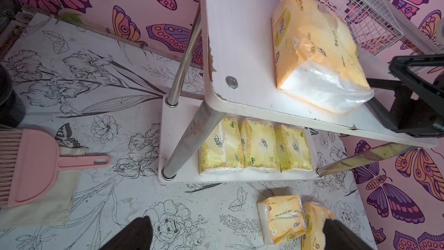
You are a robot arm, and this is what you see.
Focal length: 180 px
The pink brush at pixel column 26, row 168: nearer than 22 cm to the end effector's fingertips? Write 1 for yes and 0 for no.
0
